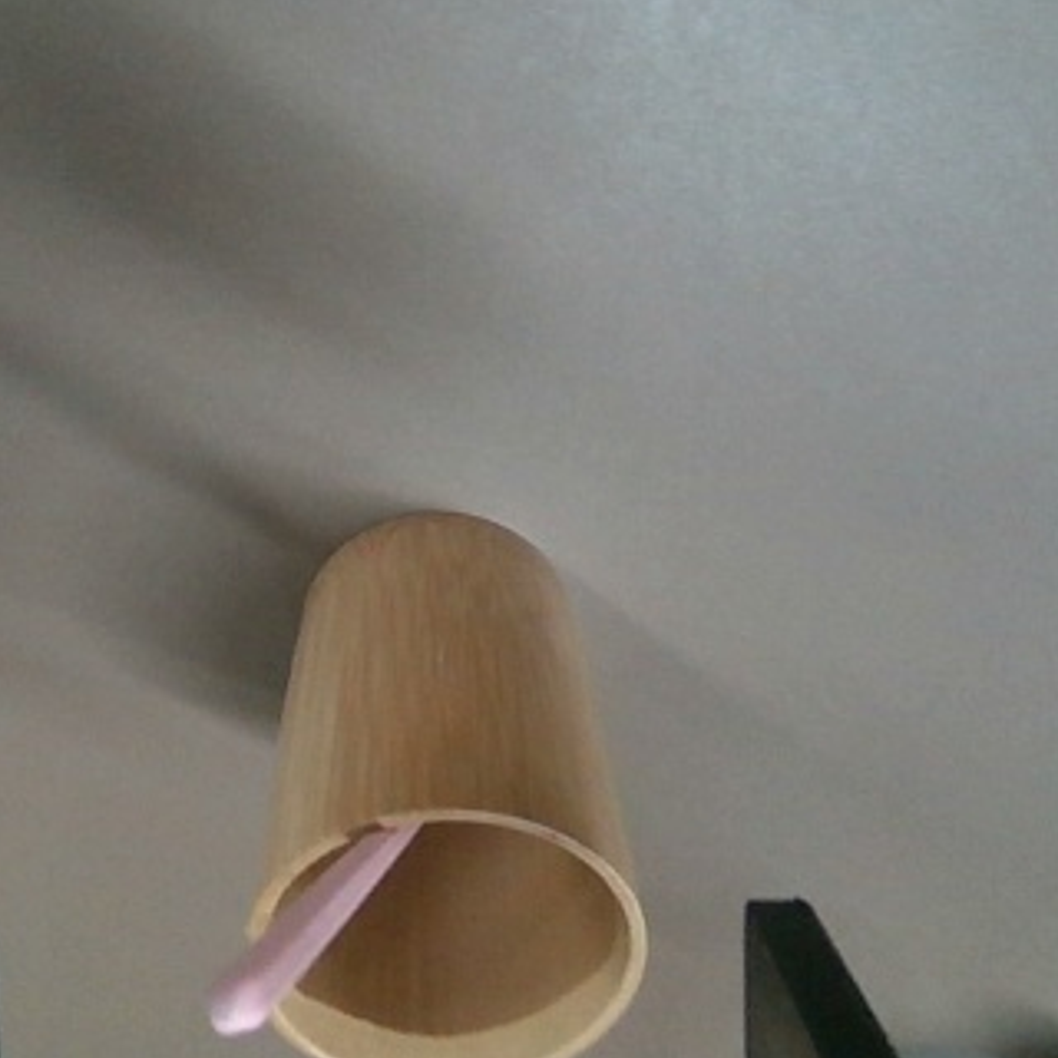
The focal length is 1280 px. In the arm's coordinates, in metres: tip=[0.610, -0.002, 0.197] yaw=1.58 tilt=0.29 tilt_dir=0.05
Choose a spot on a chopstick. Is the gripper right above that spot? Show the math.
Chopstick: at (309, 930)
Where the gripper would land: (398, 393)
Gap right in the image ≈ -0.011 m
Gap up in the image ≈ -0.023 m
Image right, in the arm's axes = (cos(yaw), sin(yaw)) = (cos(1.58), sin(1.58)) = (-0.009, 1.000)
Image up, in the arm's axes = (-sin(yaw), cos(yaw)) = (-1.000, -0.009)
Move = gap right × image right + gap up × image up = -0.011 × (-0.009, 1.000) + (-0.023) × (-1.000, -0.009) = (0.023, -0.011) m
Target = tip + move = (0.610, -0.002) + (0.023, -0.011) = (0.633, -0.013) m
Length of the move = √(0.023² + (-0.011)²) = 0.025 m
Lined up (within 0.02 m)? 0.025 ≥ 0.02, so no
